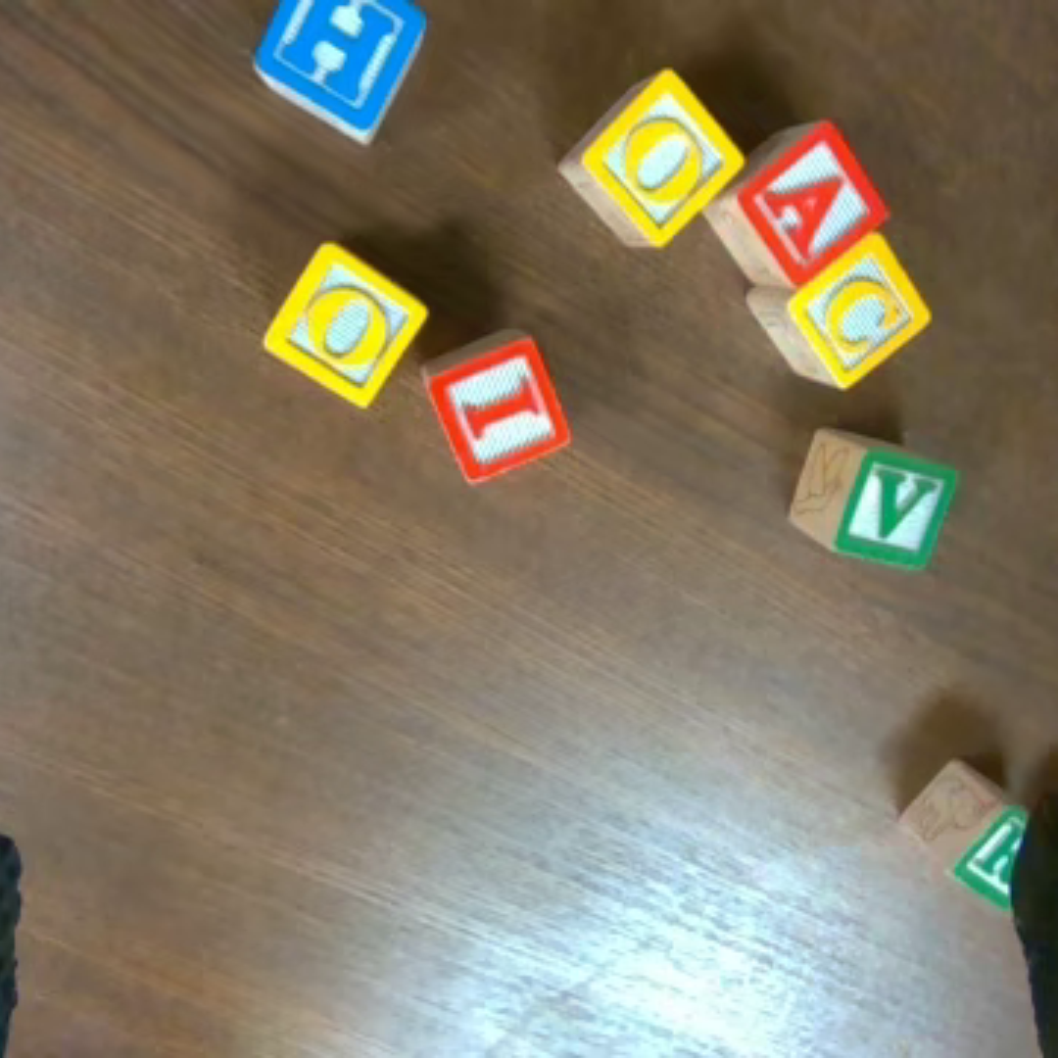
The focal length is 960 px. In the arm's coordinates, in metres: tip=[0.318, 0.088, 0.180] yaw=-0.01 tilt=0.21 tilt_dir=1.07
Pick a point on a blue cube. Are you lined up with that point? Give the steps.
Blue cube: pixel (339, 48)
Where the gripper would land: (419, 473)
Gap right in the image ≈ -0.018 m
Gap up in the image ≈ 0.106 m
Image right, in the arm's axes = (cos(yaw), sin(yaw)) = (cos(-0.01), sin(-0.01)) = (1.000, -0.010)
Image up, in the arm's axes = (-sin(yaw), cos(yaw)) = (0.010, 1.000)
Move = gap right × image right + gap up × image up = -0.018 × (1.000, -0.010) + 0.106 × (0.010, 1.000) = (-0.017, 0.106) m
New position = tip + move = (0.318, 0.088) + (-0.017, 0.106) = (0.301, 0.194) m
Distance to move = √((-0.017)² + 0.106²) = 0.107 m
Lined up (within 0.02 m)? 0.107 ≥ 0.02, so no
